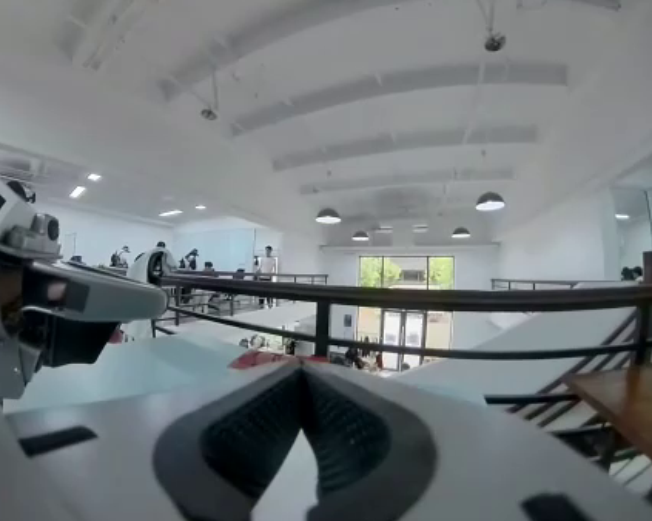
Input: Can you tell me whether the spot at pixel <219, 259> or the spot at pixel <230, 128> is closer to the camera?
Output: spot at pixel <230, 128>
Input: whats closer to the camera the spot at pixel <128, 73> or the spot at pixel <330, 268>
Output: spot at pixel <128, 73>
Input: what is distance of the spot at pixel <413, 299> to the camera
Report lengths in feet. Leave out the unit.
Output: 2.6
